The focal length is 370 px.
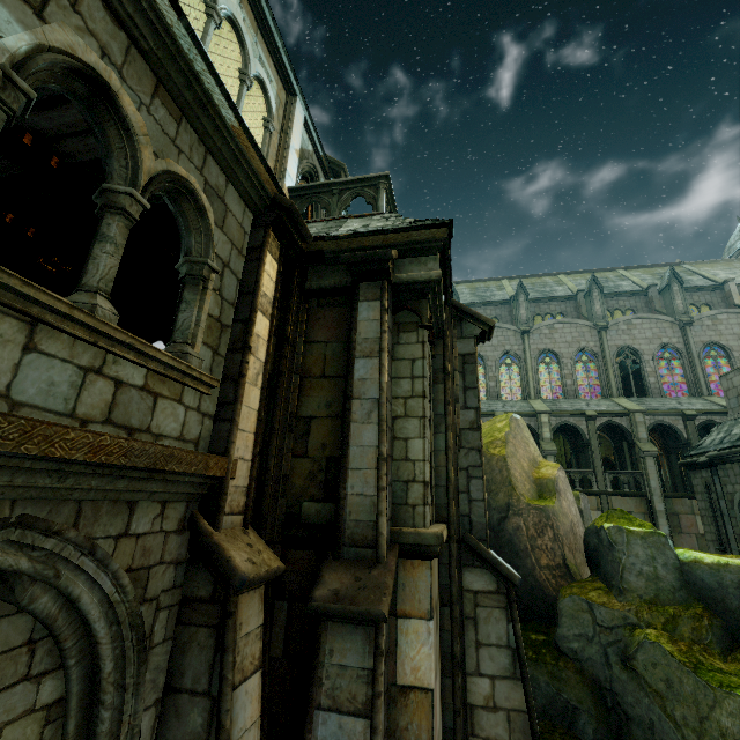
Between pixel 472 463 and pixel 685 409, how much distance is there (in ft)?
90.0

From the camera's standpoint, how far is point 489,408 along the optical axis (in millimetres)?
28766

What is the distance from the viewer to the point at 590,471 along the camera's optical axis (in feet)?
81.8

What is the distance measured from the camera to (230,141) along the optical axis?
4.01 metres

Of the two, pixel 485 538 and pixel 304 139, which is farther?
pixel 304 139

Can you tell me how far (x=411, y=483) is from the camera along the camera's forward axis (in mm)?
4707

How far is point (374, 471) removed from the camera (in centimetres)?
448

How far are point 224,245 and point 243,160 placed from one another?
1.00 m

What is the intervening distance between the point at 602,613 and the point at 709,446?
14041mm

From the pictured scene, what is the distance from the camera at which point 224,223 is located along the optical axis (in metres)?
4.26

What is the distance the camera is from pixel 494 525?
8.70 metres

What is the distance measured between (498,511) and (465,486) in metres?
3.37

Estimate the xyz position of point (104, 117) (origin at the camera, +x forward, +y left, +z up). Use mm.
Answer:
(2951, 2117, 2015)

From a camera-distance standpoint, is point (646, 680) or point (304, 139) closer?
point (646, 680)

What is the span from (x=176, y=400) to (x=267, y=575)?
6.20 feet

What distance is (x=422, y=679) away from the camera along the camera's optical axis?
3953 mm

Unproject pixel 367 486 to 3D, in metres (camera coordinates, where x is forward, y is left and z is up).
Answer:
(4.44, 0.03, -1.39)

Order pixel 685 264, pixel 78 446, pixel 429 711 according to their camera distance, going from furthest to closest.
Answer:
pixel 685 264
pixel 429 711
pixel 78 446

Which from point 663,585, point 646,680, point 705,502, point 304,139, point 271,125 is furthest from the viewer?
point 705,502

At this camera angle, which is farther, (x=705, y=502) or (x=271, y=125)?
(x=705, y=502)

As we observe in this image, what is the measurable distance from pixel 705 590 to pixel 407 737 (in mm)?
5253

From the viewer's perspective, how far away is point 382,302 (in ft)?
17.1

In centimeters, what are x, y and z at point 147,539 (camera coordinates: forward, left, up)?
(304, 183, -139)
